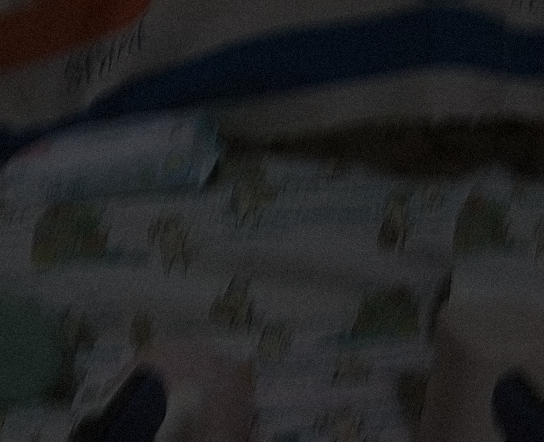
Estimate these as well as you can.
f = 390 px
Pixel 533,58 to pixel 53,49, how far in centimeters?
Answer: around 54 centimeters
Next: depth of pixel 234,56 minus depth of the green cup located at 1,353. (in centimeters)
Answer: around 13 centimeters
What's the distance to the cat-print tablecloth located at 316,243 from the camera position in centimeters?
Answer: around 34 centimeters
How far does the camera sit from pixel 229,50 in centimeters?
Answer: around 36 centimeters
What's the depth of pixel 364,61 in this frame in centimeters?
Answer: around 35 centimeters
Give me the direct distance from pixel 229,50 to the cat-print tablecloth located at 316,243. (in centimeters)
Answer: around 21 centimeters
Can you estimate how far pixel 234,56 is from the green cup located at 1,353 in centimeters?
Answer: around 34 centimeters
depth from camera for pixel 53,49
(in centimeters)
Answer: around 35 centimeters
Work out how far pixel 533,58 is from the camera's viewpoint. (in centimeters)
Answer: around 35 centimeters
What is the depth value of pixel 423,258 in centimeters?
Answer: around 35 centimeters
